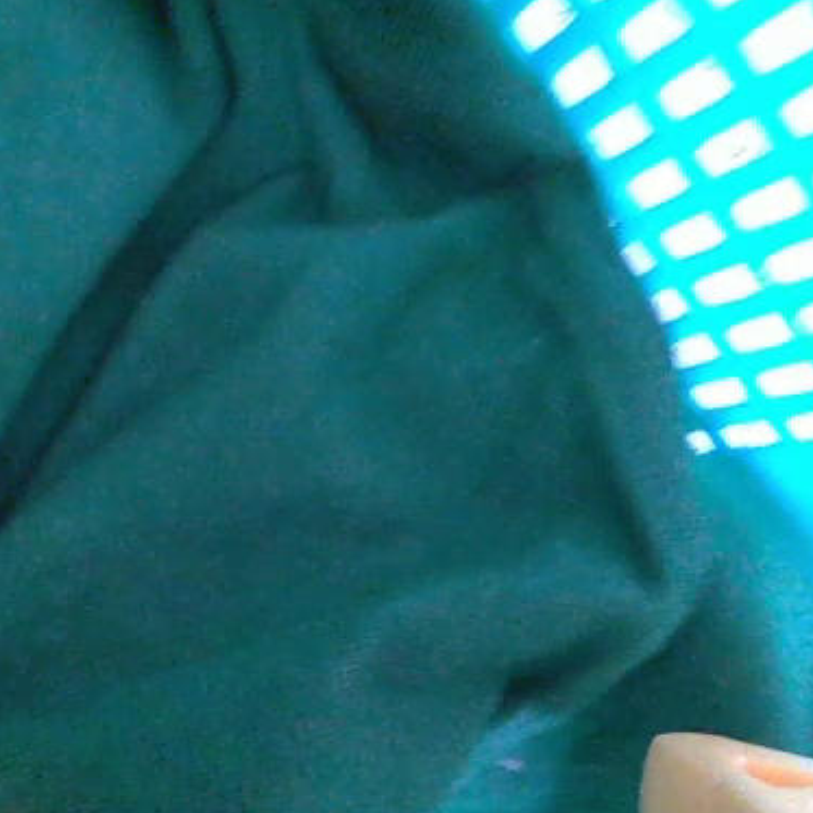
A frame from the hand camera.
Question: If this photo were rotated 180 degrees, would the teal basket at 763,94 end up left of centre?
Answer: Yes.

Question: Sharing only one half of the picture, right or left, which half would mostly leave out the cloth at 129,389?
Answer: Right.

